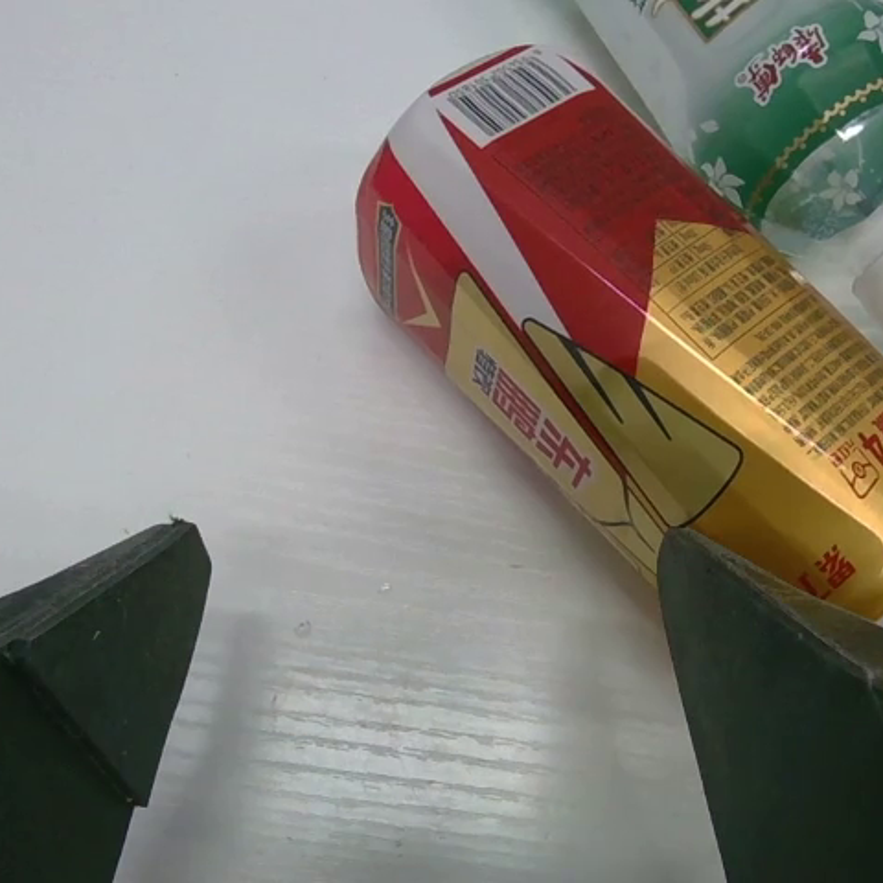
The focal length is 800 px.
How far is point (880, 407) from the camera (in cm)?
14.3
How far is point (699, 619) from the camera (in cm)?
12.2
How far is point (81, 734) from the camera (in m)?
0.102
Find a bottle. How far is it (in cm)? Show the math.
Position in the image: (624, 326)
Endpoints: (599, 530), (822, 298)
Span in pixels = √((822 - 599)² + (530 - 298)²) = 322 px
Physical span ≈ 6.4 cm
Depth = focal length × physical span / span in pixels = 800 × 6.4 / 322 = 15.9 cm
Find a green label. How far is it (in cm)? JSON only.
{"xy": [852, 59], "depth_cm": 19.1}
